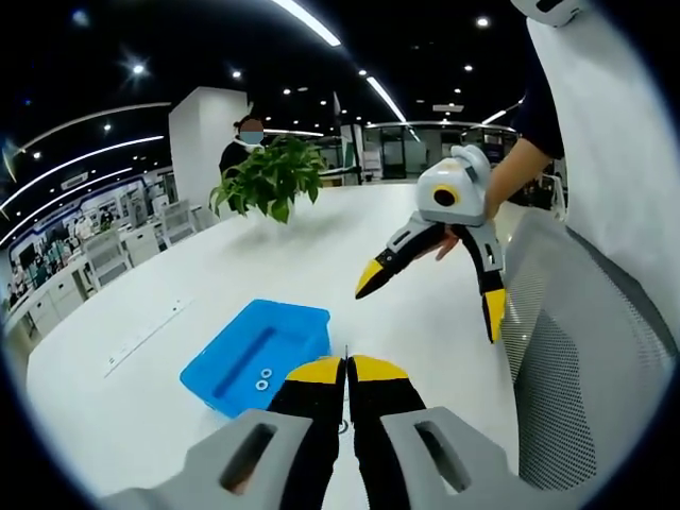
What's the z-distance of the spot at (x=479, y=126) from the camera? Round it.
Close to 4.4 m.

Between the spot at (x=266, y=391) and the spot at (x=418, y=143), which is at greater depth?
The more distant is the spot at (x=418, y=143).

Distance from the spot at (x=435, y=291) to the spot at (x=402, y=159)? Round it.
About 5.8 m, straight-line.

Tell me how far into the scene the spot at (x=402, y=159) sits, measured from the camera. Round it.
That's 5.4 m.

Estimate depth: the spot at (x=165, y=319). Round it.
Estimated at 0.3 m.

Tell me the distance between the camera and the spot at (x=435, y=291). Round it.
That's 0.4 m.

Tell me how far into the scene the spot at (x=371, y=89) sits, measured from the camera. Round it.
It's roughly 3.8 m from the lens.

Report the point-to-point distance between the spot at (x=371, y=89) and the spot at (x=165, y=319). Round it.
I'd say 5.1 m.

